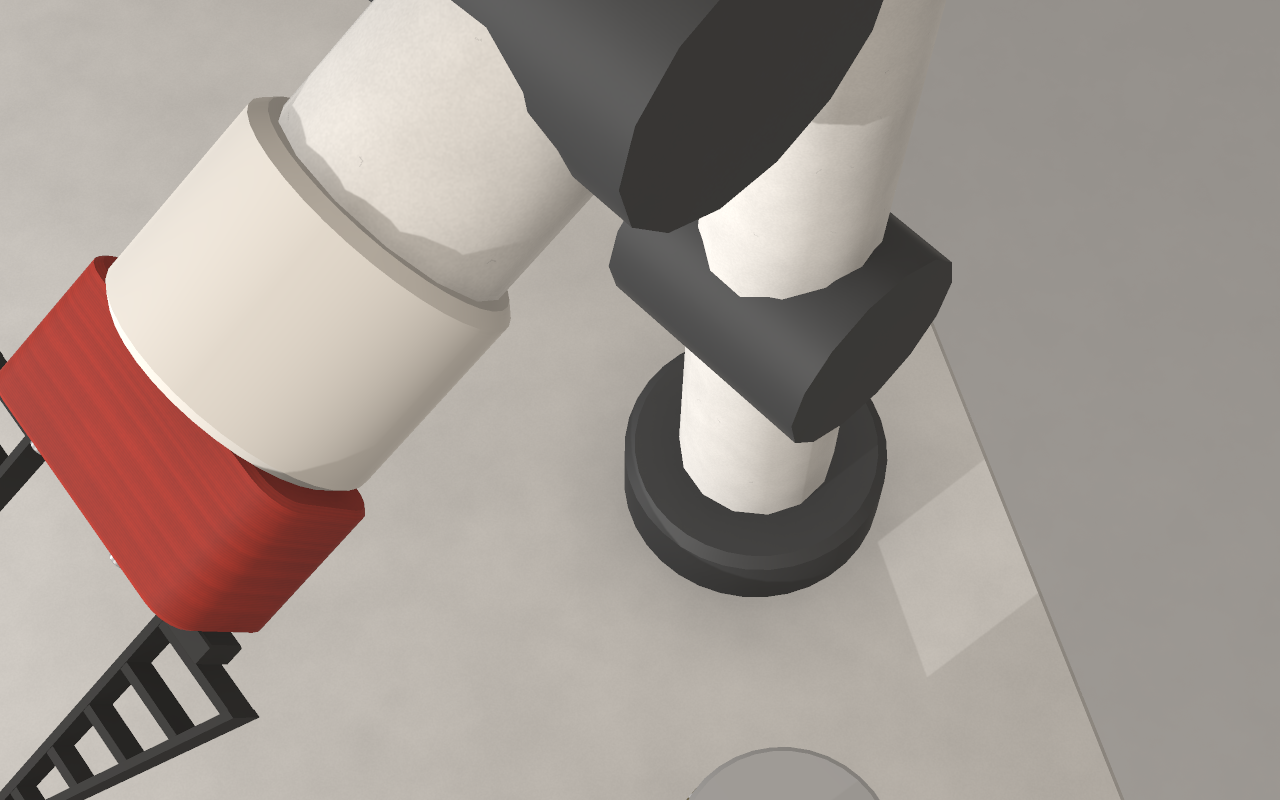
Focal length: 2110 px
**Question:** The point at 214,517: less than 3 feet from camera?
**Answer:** yep

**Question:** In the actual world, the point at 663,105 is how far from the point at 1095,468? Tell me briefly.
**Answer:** It's about 5.1 feet.

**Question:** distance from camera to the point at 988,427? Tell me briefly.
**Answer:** Around 6.3 feet.

